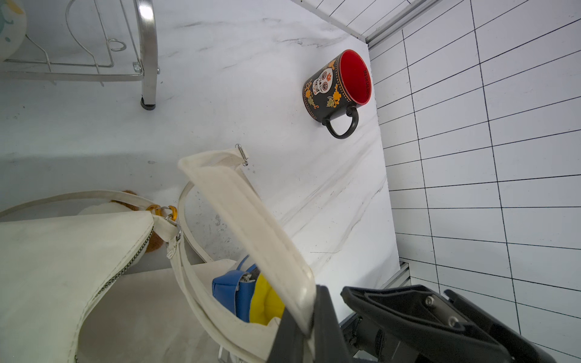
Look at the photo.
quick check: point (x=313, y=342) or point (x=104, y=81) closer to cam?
Point (x=313, y=342) is closer.
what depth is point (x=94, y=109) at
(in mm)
Depth: 239 mm.
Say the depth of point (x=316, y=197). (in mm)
Approximately 452 mm.
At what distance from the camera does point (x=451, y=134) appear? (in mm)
Somewhere near 552 mm.
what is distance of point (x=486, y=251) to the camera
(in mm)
521 mm.
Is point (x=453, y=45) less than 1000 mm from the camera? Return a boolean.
True
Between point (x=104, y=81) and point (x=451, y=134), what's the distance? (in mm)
roughly 713 mm
